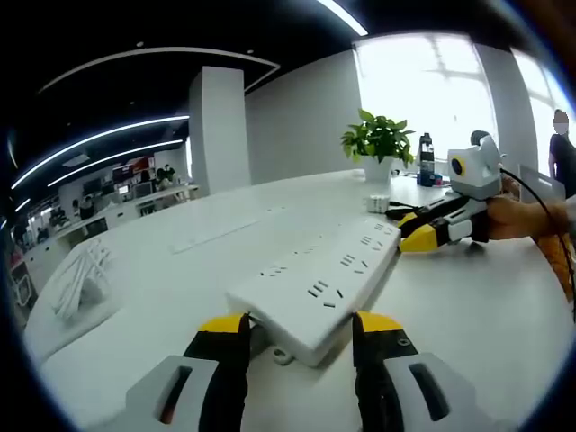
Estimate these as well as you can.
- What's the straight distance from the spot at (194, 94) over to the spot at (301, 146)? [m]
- I get 2.057 m.
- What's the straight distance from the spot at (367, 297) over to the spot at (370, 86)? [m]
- I get 2.624 m.
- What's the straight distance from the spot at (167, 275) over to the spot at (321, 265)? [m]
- I get 0.206 m.
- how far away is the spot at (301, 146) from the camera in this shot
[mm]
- I'd estimate 2829 mm.
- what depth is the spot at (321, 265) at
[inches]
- Depth: 6.0 in.
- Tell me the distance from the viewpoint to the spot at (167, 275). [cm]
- It's about 21.0 cm away.
